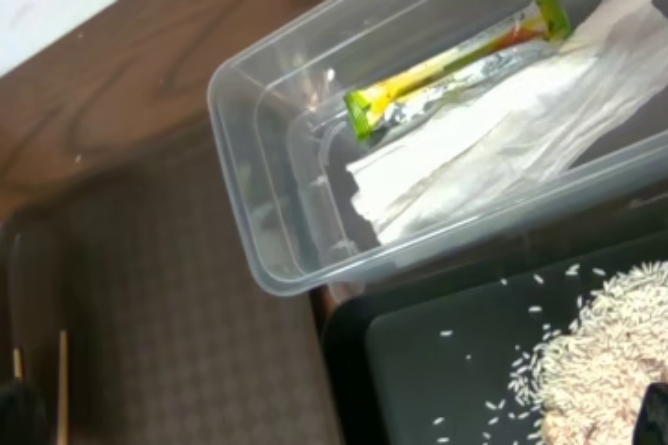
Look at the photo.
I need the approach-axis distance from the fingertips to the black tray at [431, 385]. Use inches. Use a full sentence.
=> Depth-wise, along the approach, the black tray at [431, 385] lies in front of the fingers by 8.0 in.
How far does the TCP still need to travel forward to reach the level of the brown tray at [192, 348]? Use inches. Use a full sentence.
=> Along the gripper's pointing direction, the brown tray at [192, 348] lies ahead of the fingertips by 10.6 in.
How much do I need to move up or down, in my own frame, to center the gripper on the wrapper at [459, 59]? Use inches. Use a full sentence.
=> Measured in the wrist cam image, the wrapper at [459, 59]'s vertical distance from the end effector's aim line is 0.4 in up.
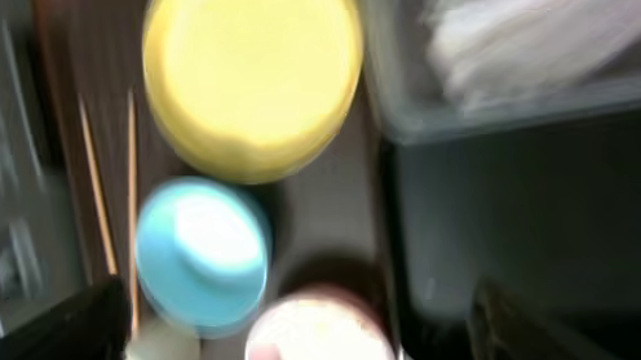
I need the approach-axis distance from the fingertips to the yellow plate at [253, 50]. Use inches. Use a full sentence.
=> Depth-wise, along the approach, the yellow plate lies in front of the fingers by 11.3 in.
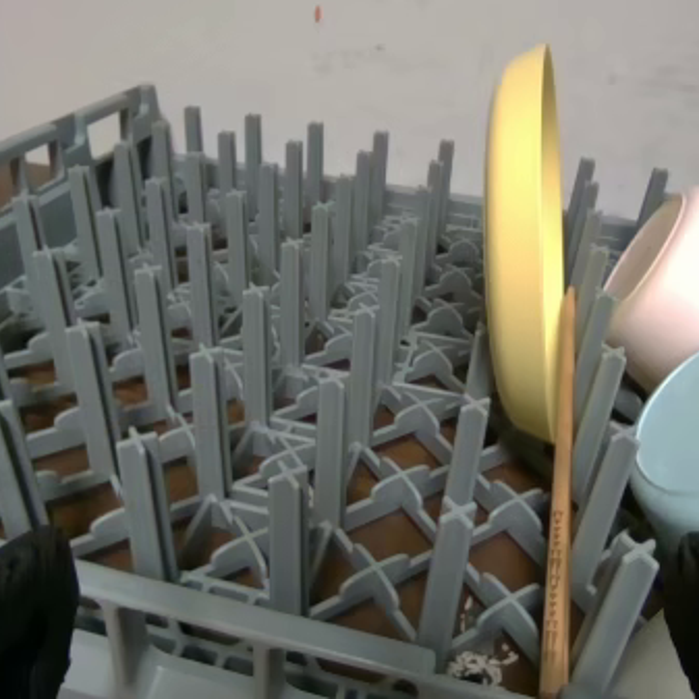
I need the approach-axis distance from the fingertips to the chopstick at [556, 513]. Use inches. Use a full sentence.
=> Depth-wise, along the approach, the chopstick at [556, 513] lies in front of the fingers by 5.3 in.
